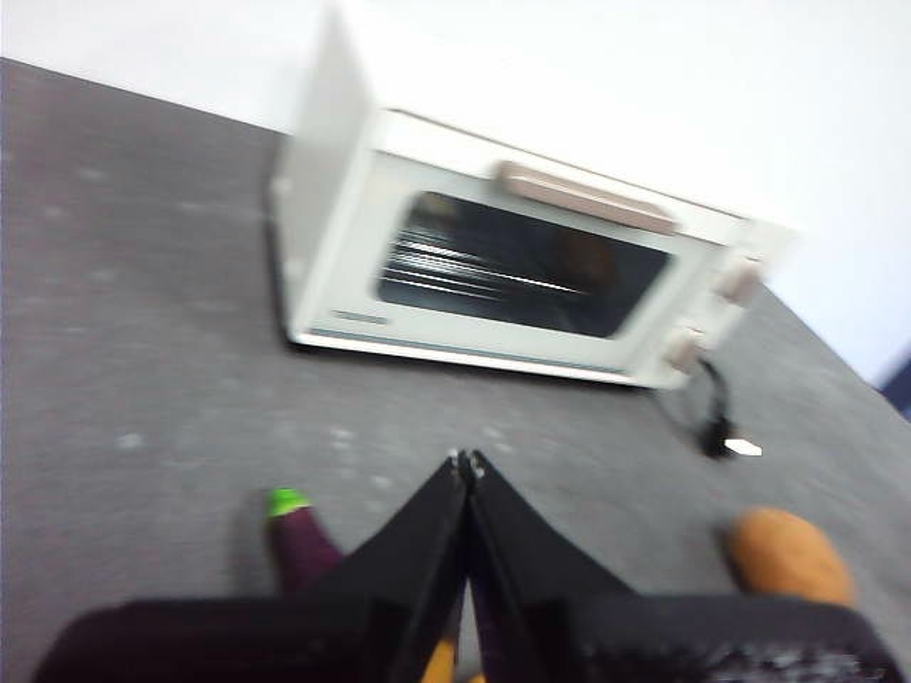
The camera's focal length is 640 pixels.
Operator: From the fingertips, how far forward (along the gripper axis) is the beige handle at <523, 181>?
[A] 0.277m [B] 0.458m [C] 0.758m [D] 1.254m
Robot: A
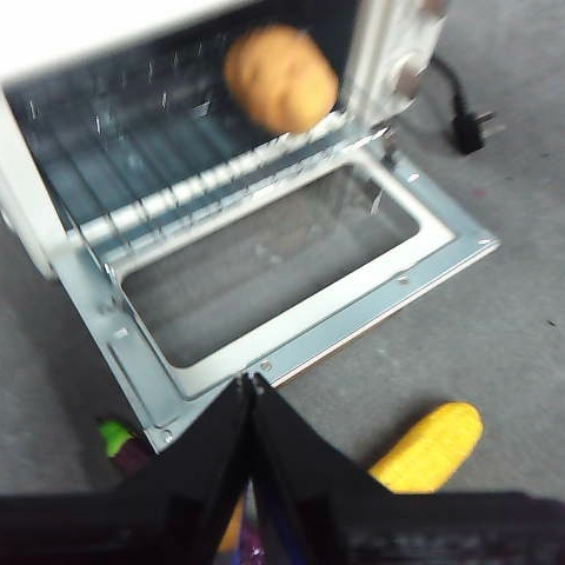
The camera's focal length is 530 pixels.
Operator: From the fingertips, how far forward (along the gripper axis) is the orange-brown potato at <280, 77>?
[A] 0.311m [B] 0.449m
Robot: A
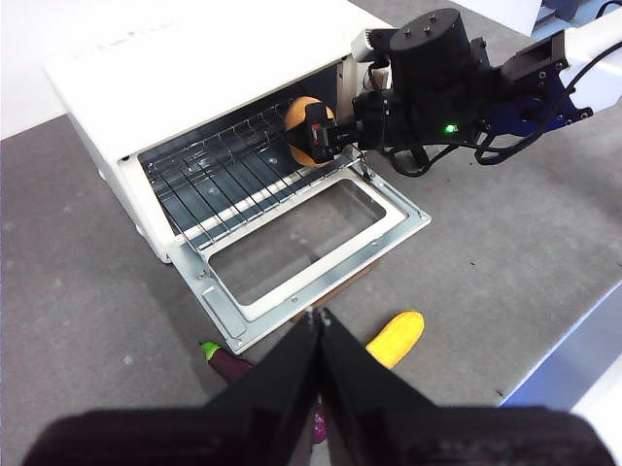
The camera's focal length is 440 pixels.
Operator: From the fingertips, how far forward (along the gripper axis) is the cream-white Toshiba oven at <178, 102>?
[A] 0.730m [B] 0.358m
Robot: B
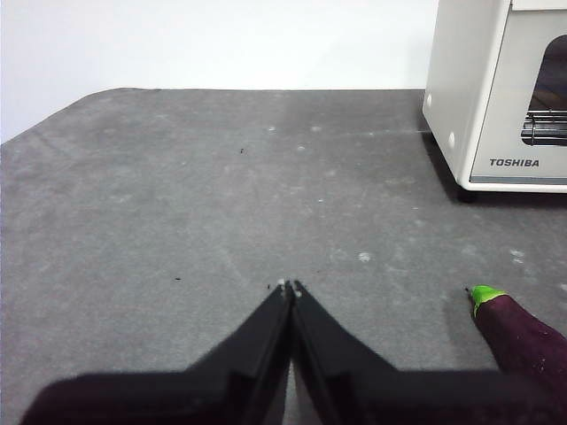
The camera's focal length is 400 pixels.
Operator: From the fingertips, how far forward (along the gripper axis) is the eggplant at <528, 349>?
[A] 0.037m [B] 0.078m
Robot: B
